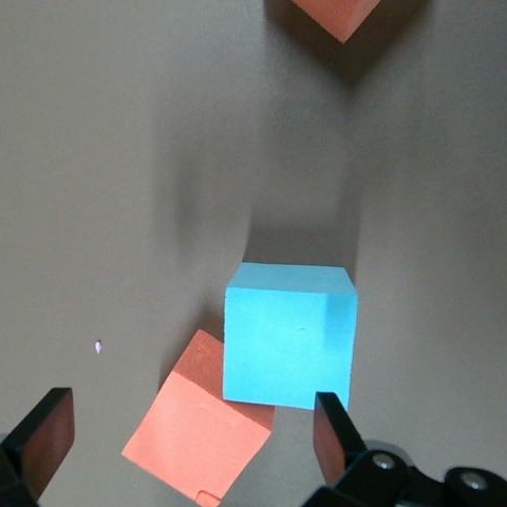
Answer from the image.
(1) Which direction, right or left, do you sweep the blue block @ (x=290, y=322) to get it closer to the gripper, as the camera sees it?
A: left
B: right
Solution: A
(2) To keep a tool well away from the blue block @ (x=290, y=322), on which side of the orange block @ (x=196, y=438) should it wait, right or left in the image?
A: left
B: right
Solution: A
